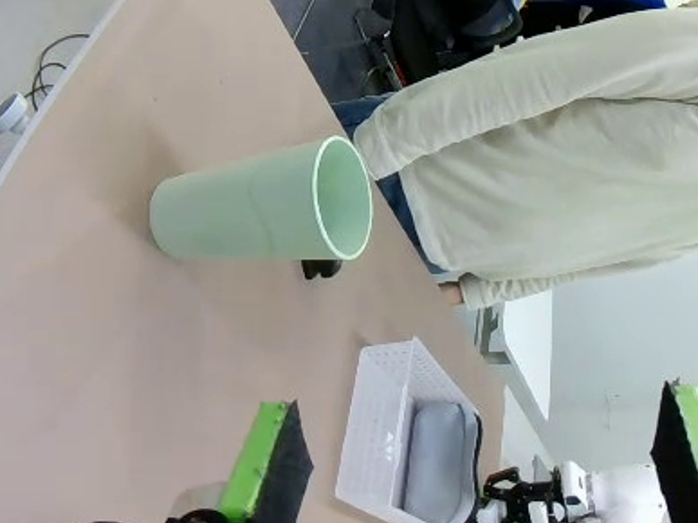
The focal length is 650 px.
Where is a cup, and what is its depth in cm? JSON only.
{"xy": [258, 201], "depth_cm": 43.1}
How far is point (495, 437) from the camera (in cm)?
134.9
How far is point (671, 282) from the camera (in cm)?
284.6
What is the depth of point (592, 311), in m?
3.168
